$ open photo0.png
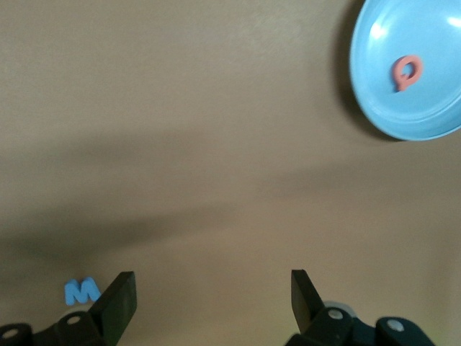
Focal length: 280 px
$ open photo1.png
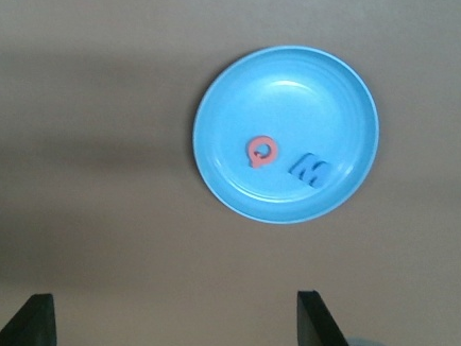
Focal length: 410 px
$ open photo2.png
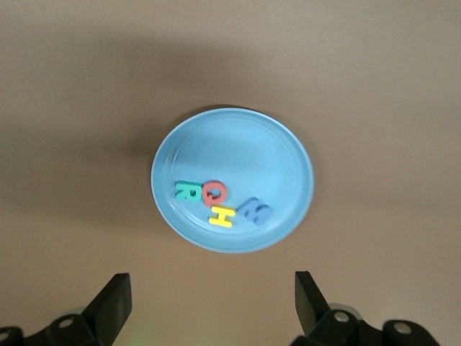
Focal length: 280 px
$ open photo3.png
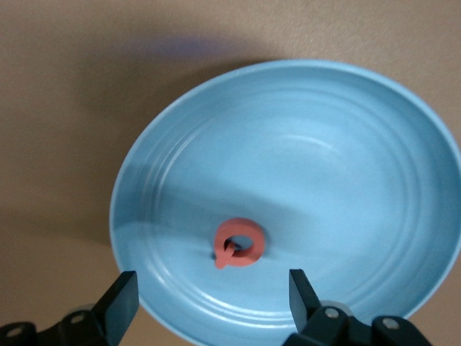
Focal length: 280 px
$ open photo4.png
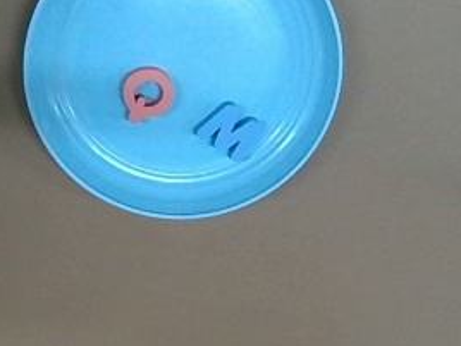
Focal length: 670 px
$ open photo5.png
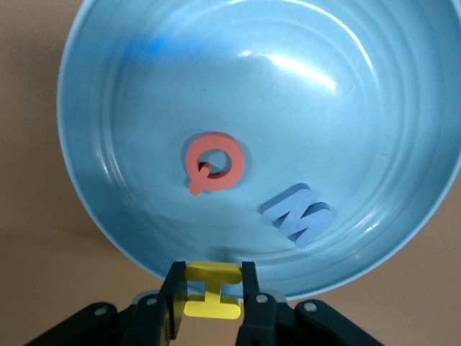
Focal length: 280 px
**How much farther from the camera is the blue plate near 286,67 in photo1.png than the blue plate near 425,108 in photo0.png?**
10.4 cm.

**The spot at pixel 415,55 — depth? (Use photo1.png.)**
44.3 cm.

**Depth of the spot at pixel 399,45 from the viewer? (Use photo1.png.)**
43.8 cm.

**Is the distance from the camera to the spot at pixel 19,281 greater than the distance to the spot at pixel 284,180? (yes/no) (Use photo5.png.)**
Yes.

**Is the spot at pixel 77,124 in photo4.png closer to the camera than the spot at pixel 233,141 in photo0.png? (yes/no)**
No.

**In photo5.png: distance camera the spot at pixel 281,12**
13.1 cm.

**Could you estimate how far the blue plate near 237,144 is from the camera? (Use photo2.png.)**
34.0 cm.

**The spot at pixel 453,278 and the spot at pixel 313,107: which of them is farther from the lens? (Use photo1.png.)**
The spot at pixel 453,278.

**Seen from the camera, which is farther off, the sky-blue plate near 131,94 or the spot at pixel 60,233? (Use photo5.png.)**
The spot at pixel 60,233.

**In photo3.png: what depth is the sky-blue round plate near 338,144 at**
15.6 cm.

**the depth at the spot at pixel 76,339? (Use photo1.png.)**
55.1 cm.

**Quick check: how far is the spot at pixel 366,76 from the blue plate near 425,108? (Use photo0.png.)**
8.9 cm.

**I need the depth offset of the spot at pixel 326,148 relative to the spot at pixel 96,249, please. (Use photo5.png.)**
-2.9 cm.

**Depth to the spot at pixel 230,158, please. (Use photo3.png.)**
16.0 cm.

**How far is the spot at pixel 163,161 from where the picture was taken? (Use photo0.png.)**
31.1 cm.

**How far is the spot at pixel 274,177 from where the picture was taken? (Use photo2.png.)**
35.7 cm.

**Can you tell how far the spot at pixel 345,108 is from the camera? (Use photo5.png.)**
14.9 cm.

